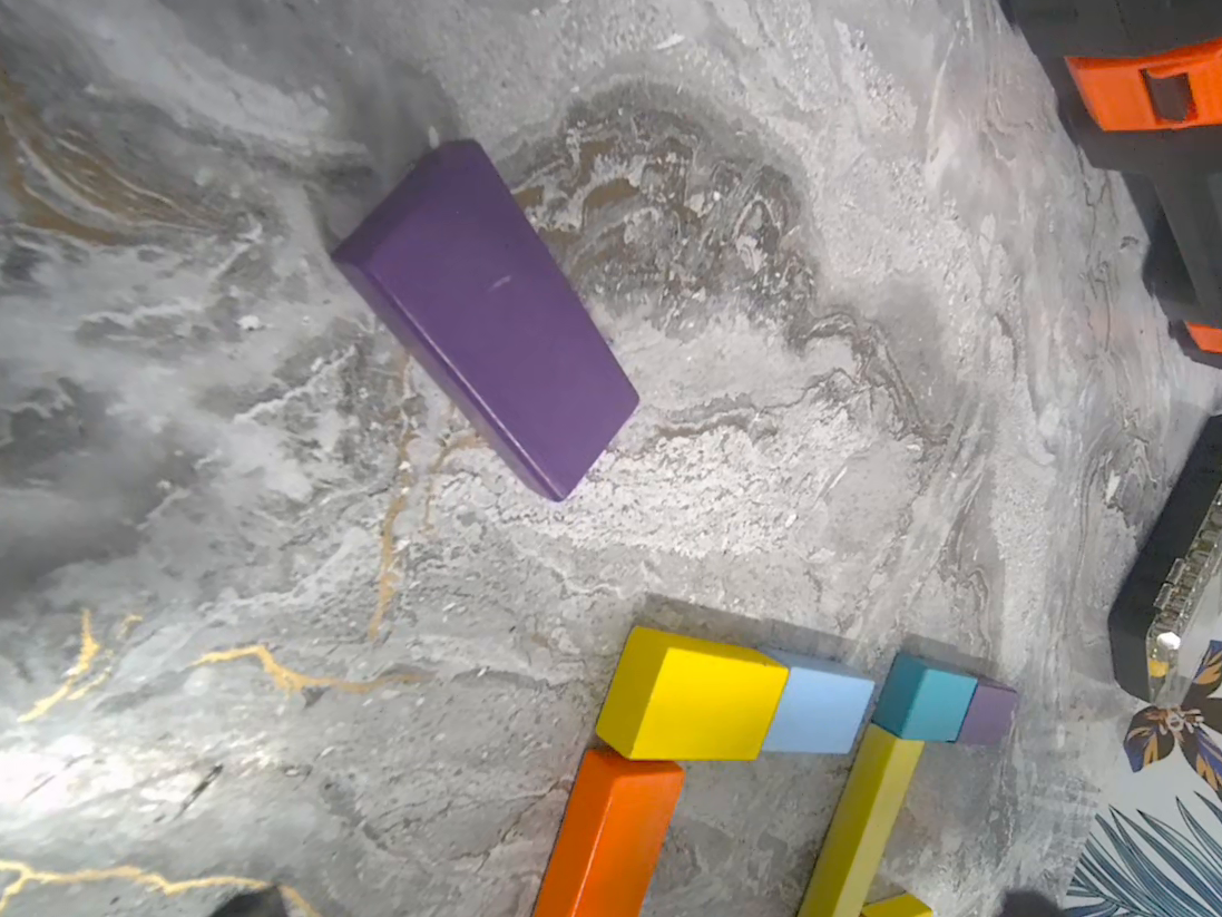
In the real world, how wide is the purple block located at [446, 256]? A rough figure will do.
approx. 0.03 meters
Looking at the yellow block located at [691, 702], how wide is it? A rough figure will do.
approx. 0.03 meters
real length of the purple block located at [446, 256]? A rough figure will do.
approx. 0.06 meters
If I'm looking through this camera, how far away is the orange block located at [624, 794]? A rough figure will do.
approx. 0.20 meters
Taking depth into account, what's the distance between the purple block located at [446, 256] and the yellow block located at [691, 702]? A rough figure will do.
approx. 0.13 meters
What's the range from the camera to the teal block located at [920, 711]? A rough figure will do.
approx. 0.31 meters
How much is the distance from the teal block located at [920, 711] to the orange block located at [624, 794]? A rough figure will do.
approx. 0.17 meters
